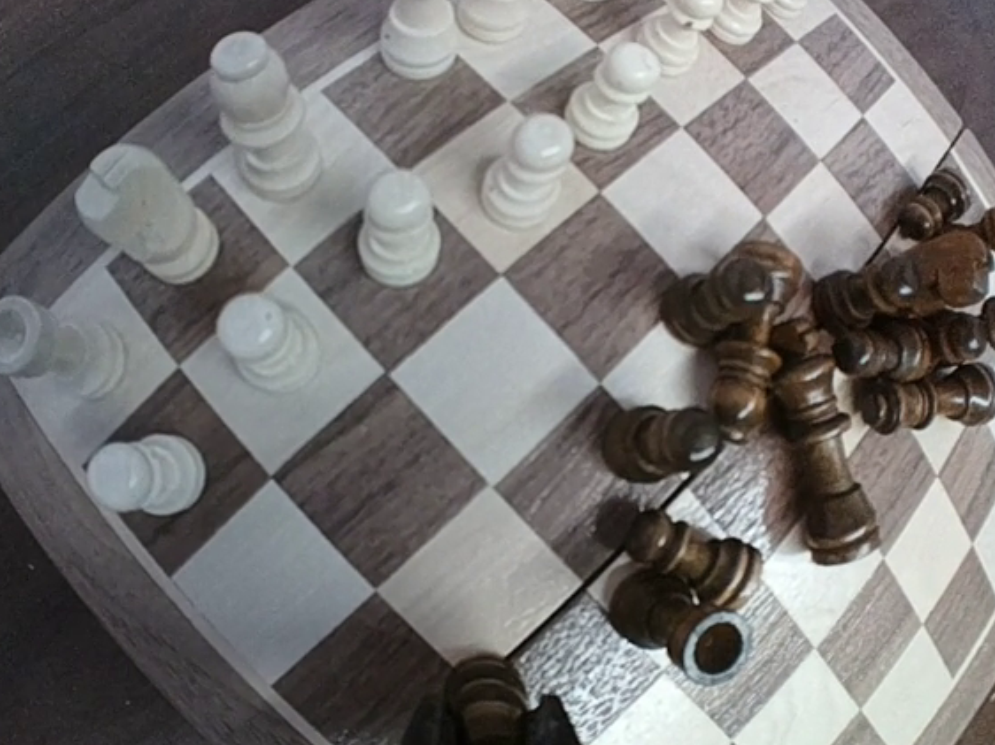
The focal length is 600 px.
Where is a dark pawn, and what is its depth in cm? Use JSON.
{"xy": [652, 445], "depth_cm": 10.1}
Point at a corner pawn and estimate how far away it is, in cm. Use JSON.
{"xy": [601, 114], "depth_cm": 11.5}
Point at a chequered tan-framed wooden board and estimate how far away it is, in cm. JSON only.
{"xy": [404, 515], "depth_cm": 11.3}
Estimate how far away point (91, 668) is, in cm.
12.4
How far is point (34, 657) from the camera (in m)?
0.12
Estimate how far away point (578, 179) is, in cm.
12.3
